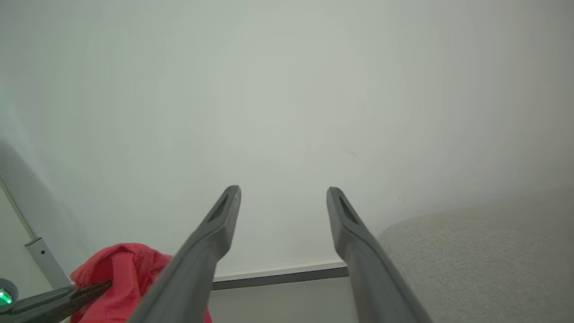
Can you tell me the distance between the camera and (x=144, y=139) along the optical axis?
65.1cm

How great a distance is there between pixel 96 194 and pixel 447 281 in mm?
978

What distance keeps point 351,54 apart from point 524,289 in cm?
53.1

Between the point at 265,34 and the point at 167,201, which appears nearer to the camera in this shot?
the point at 265,34

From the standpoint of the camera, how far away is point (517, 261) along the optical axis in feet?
0.827

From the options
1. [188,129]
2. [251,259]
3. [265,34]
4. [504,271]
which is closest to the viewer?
[504,271]

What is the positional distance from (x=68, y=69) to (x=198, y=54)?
40.0cm

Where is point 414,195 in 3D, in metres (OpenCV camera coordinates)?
(0.377, 0.049, 0.631)

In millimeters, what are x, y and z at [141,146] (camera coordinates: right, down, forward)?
(-438, -100, 660)

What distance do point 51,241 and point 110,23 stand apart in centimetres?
86.1

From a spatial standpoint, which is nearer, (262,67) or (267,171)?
(262,67)

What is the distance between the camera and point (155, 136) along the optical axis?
0.644 meters

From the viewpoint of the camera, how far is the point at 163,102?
1.997 ft

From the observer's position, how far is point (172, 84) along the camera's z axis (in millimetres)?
589

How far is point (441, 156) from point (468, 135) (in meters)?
0.083

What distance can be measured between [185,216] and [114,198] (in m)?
0.255

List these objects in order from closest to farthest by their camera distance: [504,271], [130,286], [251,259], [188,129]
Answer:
[130,286] < [504,271] < [188,129] < [251,259]

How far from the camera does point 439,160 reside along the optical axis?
1.936 feet

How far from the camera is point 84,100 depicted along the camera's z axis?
2.061 feet

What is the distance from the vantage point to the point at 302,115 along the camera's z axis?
23.04 inches

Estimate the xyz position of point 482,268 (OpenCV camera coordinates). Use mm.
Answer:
(251, 114, 266)

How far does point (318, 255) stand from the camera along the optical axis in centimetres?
73.4
